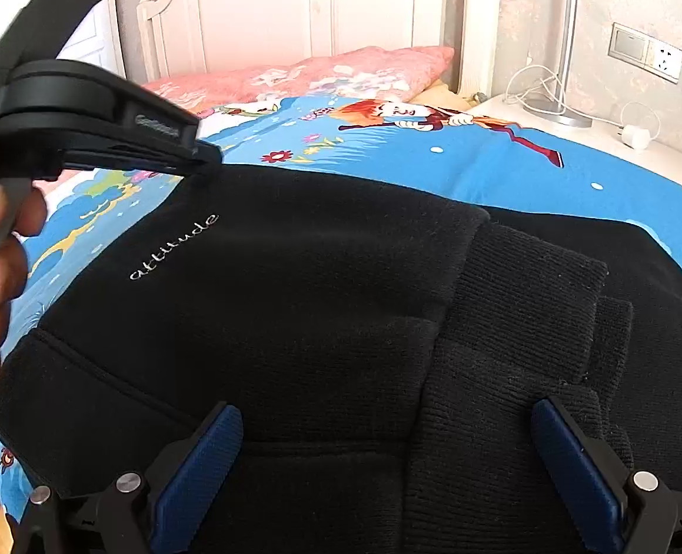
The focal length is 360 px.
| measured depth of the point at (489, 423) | 9.3 cm |
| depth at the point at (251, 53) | 98.6 cm |
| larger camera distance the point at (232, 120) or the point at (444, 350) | The point at (232, 120) |
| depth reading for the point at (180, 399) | 11.3 cm |
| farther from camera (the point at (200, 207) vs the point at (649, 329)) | The point at (200, 207) |
